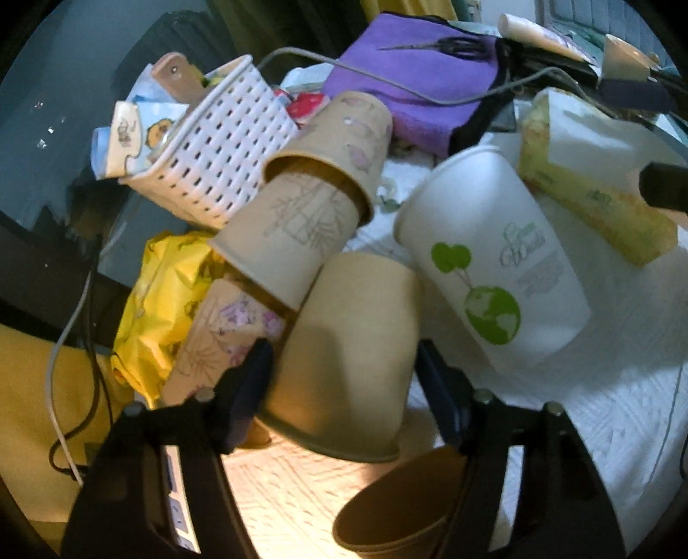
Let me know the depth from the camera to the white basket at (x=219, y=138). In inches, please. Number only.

4.7

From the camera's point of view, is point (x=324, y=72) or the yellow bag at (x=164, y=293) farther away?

point (x=324, y=72)

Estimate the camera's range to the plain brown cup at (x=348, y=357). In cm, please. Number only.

8.8

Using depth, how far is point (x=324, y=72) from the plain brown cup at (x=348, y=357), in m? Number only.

0.363

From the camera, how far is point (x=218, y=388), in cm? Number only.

7.7

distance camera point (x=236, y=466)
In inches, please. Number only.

5.6

